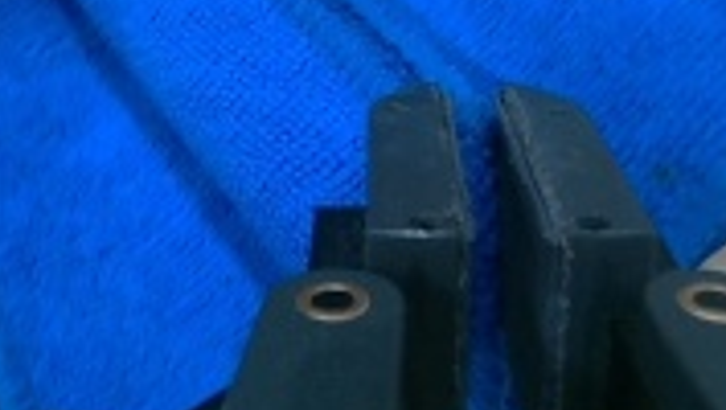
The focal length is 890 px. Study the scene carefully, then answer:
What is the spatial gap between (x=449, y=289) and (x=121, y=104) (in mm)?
95

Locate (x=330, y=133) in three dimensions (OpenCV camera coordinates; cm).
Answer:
(-0.4, -0.9, 11.0)

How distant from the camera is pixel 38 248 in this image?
0.476 ft

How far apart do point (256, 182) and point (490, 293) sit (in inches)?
1.40

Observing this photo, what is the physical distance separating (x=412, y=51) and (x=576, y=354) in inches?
2.45

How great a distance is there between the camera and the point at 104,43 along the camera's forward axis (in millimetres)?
162

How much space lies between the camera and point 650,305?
0.223 ft

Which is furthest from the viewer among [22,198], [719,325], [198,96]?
[22,198]

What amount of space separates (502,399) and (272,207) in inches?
1.42

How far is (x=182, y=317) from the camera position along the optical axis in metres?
0.124

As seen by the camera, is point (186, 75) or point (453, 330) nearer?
point (453, 330)

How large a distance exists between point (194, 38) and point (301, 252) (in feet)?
0.135

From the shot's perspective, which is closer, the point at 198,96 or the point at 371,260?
the point at 371,260

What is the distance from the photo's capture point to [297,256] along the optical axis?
0.107 m

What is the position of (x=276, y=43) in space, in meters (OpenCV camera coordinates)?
(-0.012, -0.022, 0.121)

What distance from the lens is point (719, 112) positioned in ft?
0.352

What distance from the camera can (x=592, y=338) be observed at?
0.243 ft

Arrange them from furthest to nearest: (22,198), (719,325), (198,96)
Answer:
(22,198) > (198,96) > (719,325)

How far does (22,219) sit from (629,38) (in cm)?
10.1

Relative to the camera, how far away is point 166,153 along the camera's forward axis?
0.467 feet

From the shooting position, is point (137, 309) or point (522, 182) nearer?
point (522, 182)

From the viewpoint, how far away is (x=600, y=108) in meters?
0.120

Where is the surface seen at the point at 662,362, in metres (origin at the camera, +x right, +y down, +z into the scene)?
(0.021, 0.011, 0.064)
